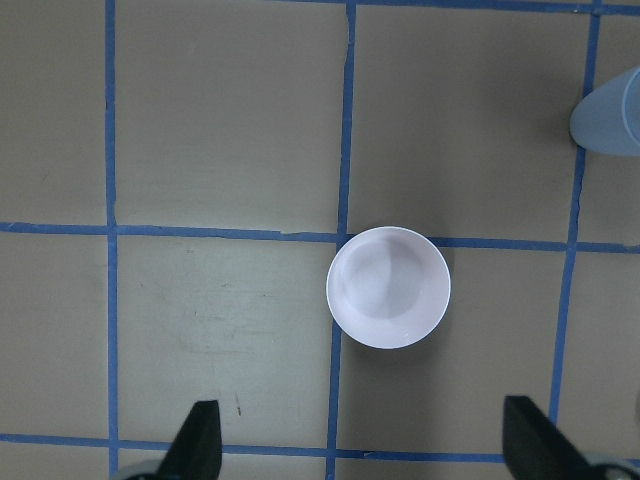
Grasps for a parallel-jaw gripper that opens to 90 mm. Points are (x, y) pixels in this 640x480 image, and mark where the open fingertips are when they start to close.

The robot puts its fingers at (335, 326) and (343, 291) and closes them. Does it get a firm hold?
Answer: No

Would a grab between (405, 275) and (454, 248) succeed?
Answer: Yes

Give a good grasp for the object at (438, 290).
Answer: [[408, 277], [453, 285]]

